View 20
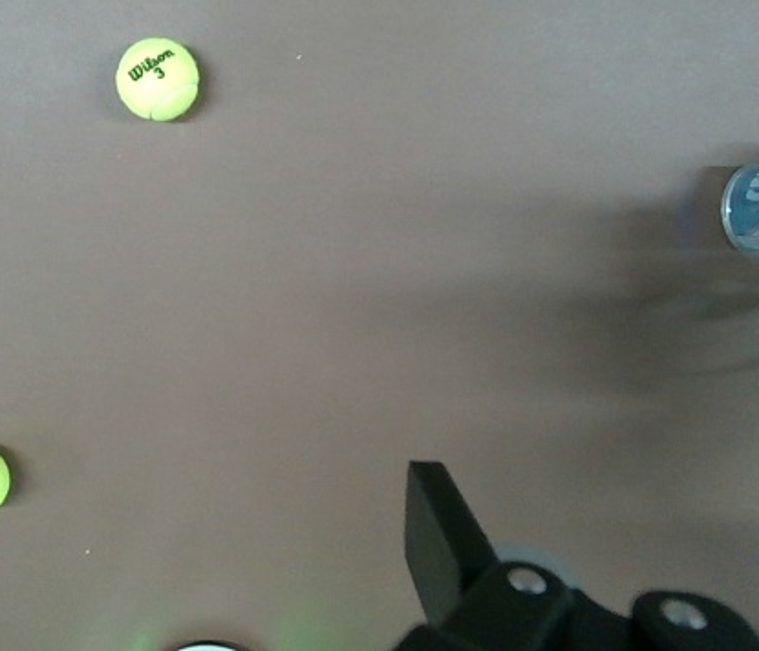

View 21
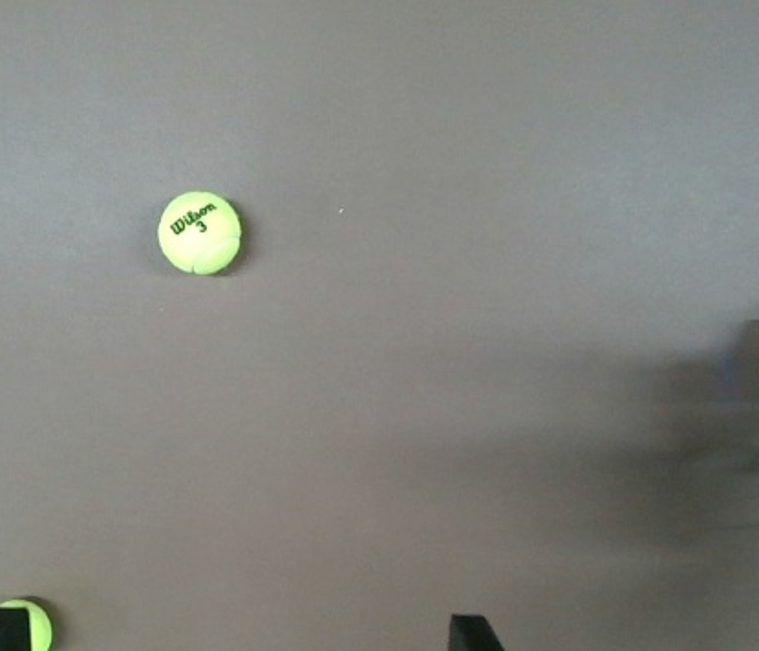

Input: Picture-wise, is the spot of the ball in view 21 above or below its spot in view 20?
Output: below
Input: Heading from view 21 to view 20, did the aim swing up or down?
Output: down
